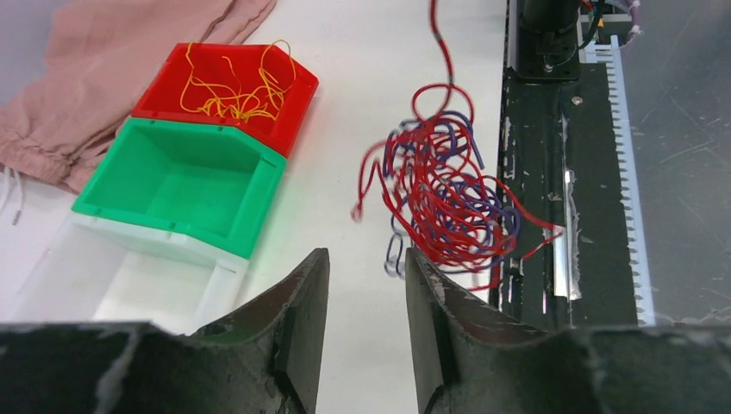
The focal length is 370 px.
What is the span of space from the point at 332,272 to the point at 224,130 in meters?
0.184

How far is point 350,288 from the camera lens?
36.9cm

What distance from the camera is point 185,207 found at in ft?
1.453

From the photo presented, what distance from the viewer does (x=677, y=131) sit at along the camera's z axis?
1.260 ft

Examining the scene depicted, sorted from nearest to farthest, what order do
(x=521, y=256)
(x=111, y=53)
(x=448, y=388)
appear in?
(x=448, y=388) < (x=521, y=256) < (x=111, y=53)

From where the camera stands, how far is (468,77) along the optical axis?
46.5cm

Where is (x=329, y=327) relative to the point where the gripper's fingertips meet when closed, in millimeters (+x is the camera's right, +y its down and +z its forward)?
(-38, 95, 207)

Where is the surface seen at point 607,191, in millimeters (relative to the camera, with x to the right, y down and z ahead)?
(234, -17, 368)

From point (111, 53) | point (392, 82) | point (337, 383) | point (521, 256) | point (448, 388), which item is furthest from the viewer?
point (111, 53)

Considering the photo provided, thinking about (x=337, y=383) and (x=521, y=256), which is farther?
(x=521, y=256)

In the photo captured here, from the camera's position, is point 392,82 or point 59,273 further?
point 392,82

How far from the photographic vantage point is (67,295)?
1.207 feet

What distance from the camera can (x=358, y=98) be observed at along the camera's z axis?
0.477m

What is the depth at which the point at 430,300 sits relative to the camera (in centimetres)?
9.1

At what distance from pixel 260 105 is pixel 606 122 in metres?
0.409

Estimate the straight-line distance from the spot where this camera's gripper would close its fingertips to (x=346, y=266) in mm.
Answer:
236

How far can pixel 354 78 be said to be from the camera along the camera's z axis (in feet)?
1.623

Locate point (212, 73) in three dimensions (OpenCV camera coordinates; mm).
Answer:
(-205, -174, 479)

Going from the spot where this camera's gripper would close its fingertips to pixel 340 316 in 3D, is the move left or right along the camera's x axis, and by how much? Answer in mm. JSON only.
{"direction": "left", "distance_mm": 27}

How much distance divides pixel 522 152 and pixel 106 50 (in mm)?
631

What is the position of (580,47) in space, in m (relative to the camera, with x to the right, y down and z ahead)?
(0.248, -0.191, 0.437)

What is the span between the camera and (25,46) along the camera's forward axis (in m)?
0.586

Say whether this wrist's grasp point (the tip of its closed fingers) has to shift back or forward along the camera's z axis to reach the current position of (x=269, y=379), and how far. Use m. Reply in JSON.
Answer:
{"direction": "back", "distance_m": 0.087}

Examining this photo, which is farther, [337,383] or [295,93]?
[295,93]

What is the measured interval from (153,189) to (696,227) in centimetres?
57.7

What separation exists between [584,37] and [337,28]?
330 mm

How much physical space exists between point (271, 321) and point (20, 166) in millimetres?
564
